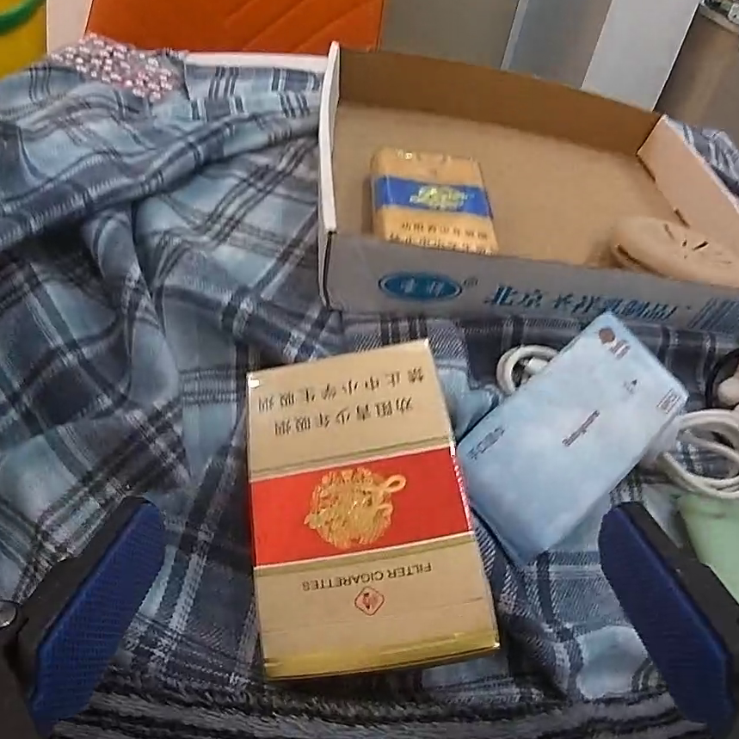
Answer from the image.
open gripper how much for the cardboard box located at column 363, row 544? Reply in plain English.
Somewhere near 5.3 centimetres.

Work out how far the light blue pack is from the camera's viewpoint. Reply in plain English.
14.6 centimetres from the camera.

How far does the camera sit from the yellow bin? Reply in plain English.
Somewhere near 19.9 centimetres.

